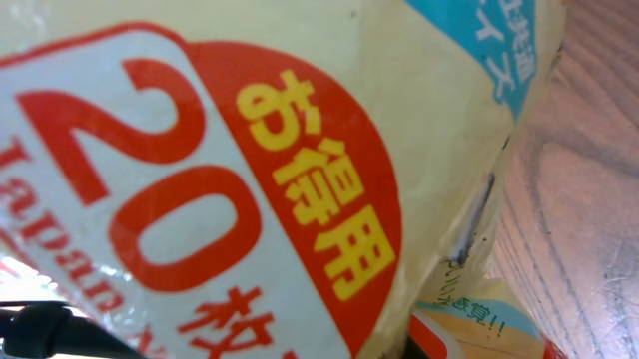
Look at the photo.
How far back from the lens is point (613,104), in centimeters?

The depth is 19.1 cm.

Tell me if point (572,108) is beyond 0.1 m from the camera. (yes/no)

Yes

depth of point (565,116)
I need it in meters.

0.219 m.

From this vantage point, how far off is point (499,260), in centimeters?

I'd say 24.3 cm.

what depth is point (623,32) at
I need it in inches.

Its depth is about 7.7 in.

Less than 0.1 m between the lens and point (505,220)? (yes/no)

No

